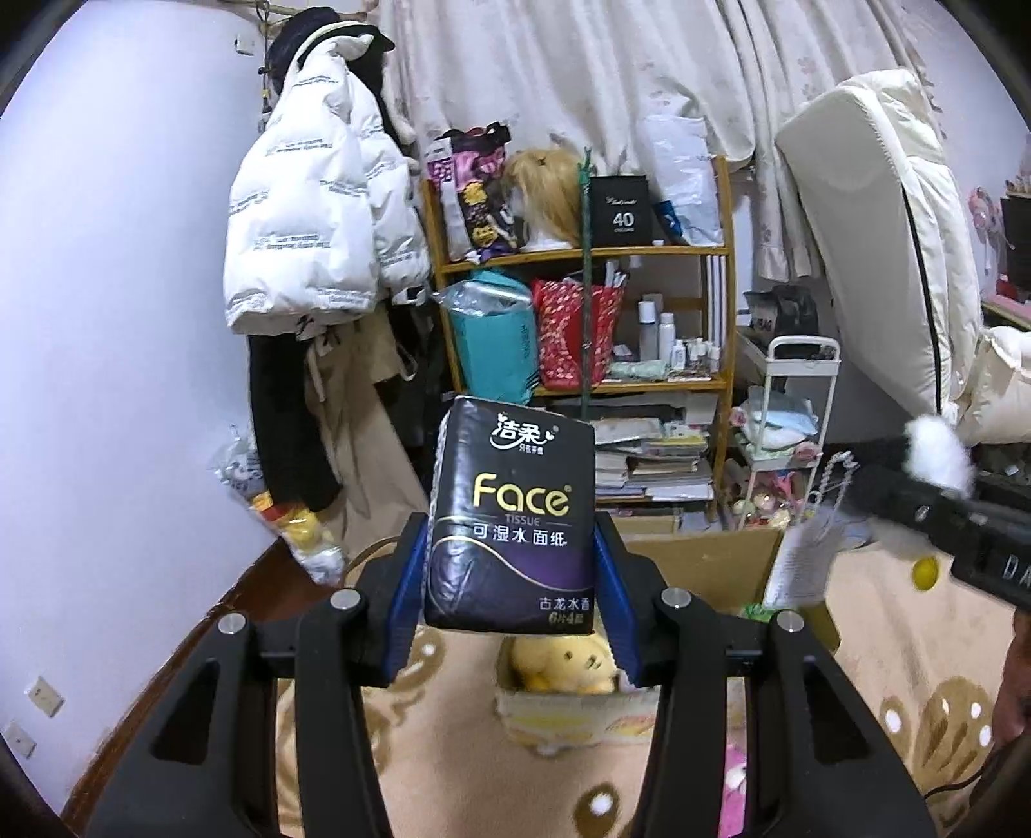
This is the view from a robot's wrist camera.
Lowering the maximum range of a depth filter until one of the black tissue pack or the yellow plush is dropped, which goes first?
the yellow plush

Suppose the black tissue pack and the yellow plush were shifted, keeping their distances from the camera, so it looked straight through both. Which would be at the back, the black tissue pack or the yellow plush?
the yellow plush

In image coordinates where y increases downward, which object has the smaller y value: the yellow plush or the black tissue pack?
the black tissue pack

